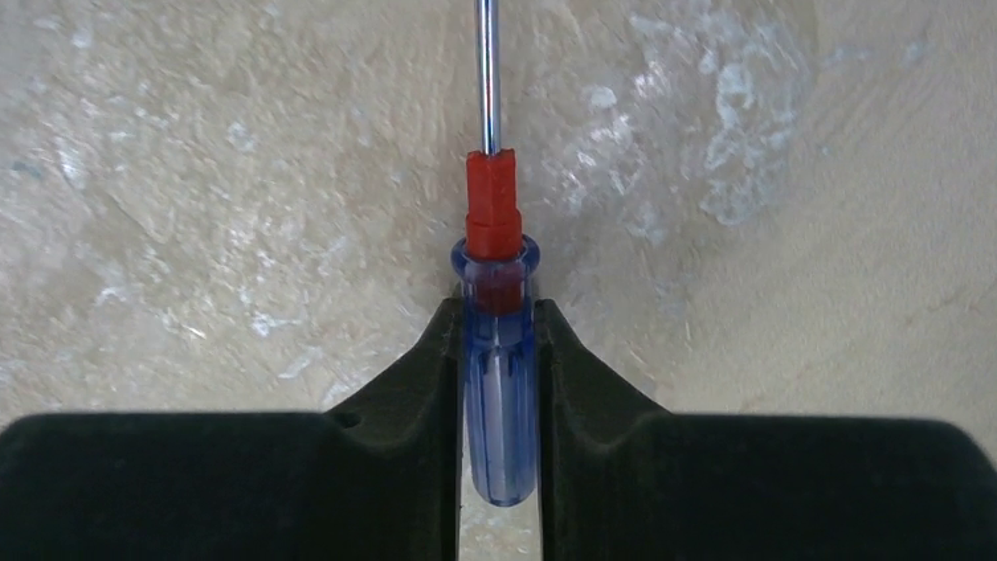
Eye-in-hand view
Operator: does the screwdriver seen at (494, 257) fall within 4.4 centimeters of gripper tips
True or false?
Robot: True
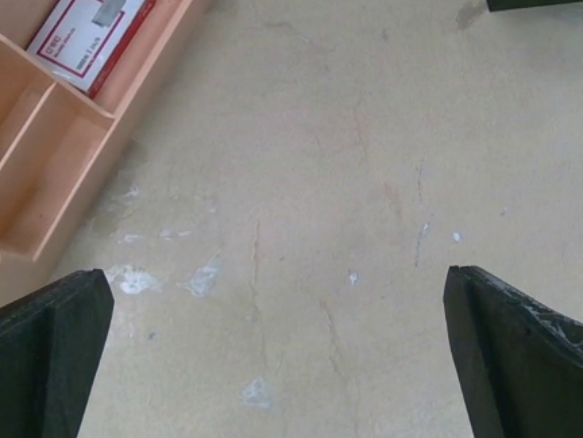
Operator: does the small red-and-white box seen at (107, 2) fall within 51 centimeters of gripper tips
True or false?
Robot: True
